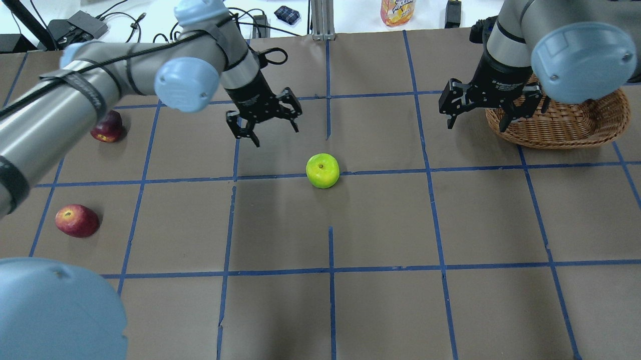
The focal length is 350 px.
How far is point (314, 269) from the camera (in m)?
0.791
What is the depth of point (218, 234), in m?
0.835
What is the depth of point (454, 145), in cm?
90.2
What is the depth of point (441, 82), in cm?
98.5
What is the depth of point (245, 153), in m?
0.926
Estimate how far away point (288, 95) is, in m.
0.679
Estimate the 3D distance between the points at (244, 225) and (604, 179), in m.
0.868
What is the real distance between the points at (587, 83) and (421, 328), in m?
0.562
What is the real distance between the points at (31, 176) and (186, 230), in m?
0.497
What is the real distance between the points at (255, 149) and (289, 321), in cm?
43.8
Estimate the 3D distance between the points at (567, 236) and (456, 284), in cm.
28.4
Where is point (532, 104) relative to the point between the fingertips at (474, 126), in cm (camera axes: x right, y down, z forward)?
5.5, -2.2, -8.2
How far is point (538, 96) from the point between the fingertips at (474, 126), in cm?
11.8
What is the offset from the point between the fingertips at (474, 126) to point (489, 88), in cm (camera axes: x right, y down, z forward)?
-3.1, -3.8, -12.0
